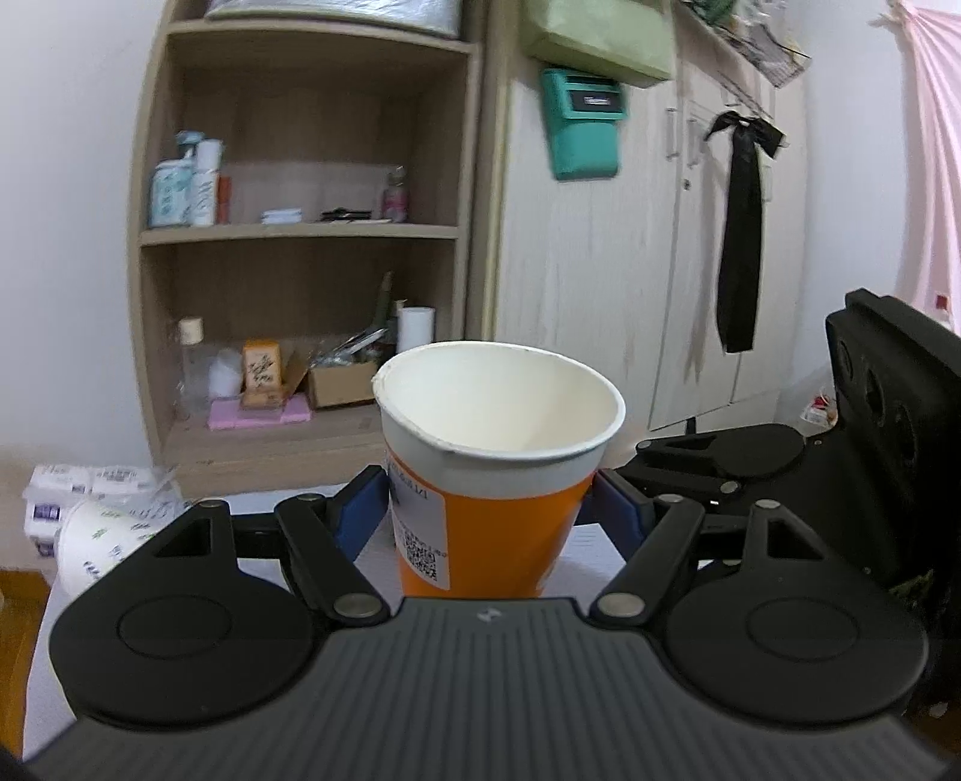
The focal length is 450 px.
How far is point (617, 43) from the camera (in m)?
0.489
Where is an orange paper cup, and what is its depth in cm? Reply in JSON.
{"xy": [498, 435], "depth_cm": 18.2}
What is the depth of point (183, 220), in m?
0.465
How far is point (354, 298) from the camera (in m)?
0.855
